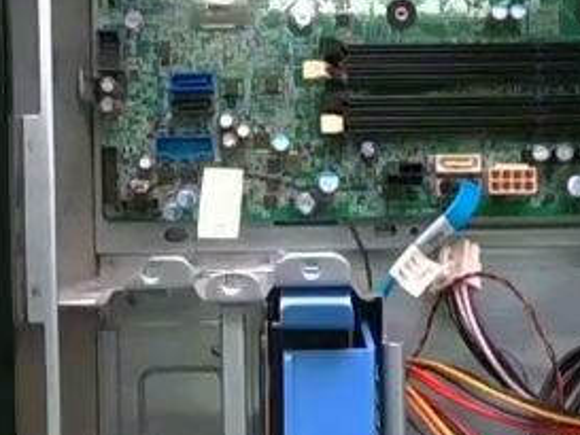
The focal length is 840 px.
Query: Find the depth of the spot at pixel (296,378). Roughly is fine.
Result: Roughly 19 cm.
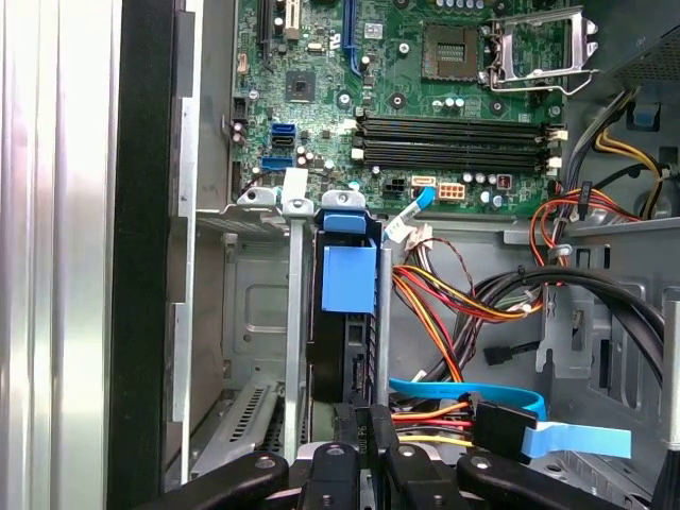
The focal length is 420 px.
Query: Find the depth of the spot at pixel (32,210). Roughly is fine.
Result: Roughly 32 cm.
